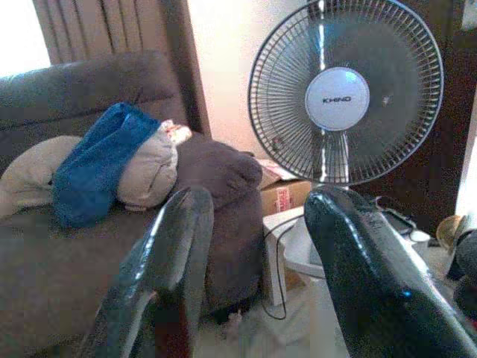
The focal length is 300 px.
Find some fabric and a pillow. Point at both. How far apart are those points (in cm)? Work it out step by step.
Fabric: pixel (86, 178), depth ≈ 81.3 cm
Pillow: pixel (150, 174), depth ≈ 87.1 cm
Offset in the image plane ≈ 15.7 cm
Depth offset = 87.1 - 81.3 = 5.8 cm
Total distance = √(offset in the image plane² + depth offset²) = √(15.7² + 5.8²) = 16.7 cm
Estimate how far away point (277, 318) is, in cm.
101.4
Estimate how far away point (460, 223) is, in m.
1.07
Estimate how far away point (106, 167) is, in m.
0.84
